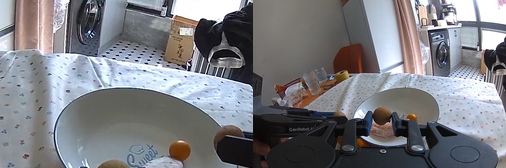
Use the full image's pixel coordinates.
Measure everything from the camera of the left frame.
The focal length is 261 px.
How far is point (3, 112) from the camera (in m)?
0.336
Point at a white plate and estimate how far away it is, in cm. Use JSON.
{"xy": [82, 116], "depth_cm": 31.1}
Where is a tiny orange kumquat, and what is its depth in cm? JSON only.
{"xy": [180, 150], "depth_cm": 29.2}
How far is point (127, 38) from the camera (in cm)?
286.9
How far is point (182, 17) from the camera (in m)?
2.480
